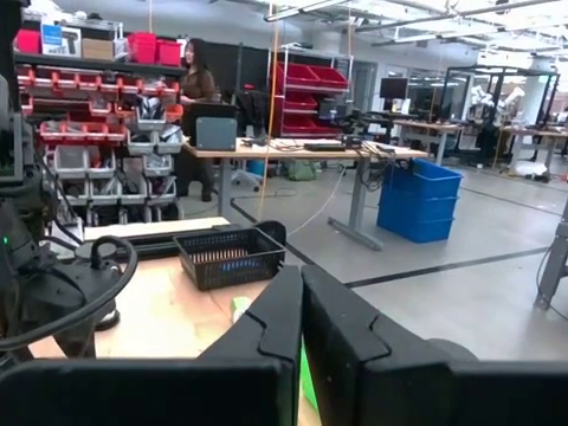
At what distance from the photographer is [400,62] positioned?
5577 millimetres

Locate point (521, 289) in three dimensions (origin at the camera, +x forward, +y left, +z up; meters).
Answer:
(2.566, -1.540, -0.497)

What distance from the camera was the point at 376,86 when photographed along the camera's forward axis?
18.209 ft

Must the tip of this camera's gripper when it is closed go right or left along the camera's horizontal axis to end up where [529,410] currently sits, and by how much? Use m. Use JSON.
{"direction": "right", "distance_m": 0.019}

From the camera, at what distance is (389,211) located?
3.396 metres

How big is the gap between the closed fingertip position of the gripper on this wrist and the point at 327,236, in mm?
3150

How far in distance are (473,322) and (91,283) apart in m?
2.254

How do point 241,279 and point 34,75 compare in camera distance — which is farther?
point 34,75

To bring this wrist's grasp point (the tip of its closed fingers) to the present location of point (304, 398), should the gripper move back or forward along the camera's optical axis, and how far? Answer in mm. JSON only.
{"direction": "forward", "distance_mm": 269}

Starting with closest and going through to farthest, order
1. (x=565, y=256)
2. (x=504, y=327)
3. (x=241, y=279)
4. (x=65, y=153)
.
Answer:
1. (x=241, y=279)
2. (x=65, y=153)
3. (x=504, y=327)
4. (x=565, y=256)

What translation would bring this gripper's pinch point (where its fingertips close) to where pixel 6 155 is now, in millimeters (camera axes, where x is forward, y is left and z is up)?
(159, 209, 61)

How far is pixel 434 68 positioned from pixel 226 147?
15.084ft

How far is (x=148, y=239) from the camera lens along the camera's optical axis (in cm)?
67.4

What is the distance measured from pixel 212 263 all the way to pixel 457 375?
1.744ft

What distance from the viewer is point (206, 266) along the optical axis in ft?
1.800

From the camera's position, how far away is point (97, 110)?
6.435 feet

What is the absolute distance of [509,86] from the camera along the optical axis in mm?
5552

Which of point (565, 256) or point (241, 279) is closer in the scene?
point (241, 279)

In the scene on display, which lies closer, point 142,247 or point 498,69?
point 142,247

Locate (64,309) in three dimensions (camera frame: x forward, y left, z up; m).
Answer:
(0.277, 0.166, -0.073)

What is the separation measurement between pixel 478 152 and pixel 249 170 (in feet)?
11.852

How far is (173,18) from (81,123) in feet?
10.445

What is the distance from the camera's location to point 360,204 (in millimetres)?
3148

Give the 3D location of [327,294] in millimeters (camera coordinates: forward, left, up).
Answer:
(85, -9, -18)

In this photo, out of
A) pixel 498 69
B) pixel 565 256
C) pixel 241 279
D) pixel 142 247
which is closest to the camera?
pixel 241 279

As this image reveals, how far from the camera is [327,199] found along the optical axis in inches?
165.28

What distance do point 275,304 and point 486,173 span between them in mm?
6673
